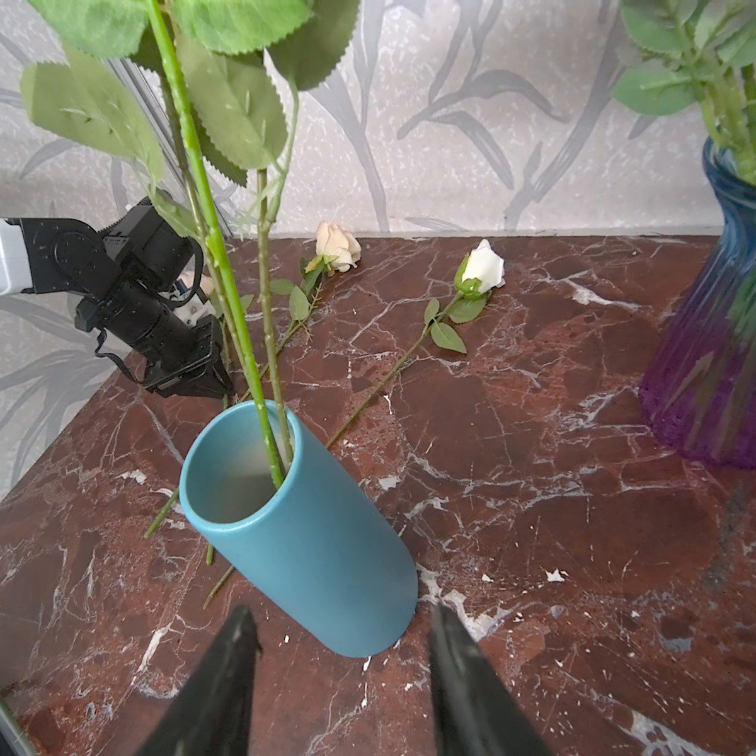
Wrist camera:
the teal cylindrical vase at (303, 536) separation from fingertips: 120 mm
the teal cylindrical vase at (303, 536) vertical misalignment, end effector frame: 72 mm down
